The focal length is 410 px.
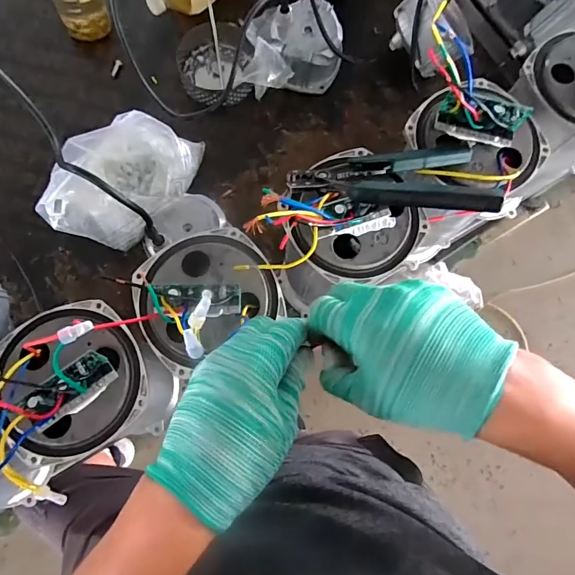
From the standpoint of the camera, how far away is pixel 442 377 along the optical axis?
24.1 centimetres

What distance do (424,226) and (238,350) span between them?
0.25 meters

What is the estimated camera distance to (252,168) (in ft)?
2.27

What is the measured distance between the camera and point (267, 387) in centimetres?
25.2

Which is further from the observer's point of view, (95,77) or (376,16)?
(376,16)

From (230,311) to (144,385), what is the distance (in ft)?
0.34

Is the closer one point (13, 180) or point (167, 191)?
point (167, 191)

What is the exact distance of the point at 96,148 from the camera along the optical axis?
0.56 metres

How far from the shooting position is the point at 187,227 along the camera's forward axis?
57.3cm

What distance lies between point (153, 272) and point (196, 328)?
0.12 metres

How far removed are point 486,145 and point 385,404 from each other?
32.5 cm

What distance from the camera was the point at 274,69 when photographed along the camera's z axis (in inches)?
26.65

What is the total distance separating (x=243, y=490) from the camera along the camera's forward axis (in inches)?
9.42

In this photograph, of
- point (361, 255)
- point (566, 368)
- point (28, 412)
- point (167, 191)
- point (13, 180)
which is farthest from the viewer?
point (566, 368)

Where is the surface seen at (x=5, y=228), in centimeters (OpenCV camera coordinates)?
(-43.0, -8.9, 59.9)

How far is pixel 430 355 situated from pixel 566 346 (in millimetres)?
1655

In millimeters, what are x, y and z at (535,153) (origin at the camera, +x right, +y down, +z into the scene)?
(261, -141, 450)

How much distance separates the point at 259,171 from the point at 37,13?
537 mm

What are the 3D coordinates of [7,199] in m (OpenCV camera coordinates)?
(-0.444, -0.137, 0.623)

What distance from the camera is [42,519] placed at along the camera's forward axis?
1.917ft

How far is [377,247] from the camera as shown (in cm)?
40.2

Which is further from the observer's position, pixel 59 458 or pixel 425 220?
pixel 425 220

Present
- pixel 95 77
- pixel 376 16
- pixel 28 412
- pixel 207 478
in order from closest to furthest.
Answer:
1. pixel 207 478
2. pixel 28 412
3. pixel 95 77
4. pixel 376 16
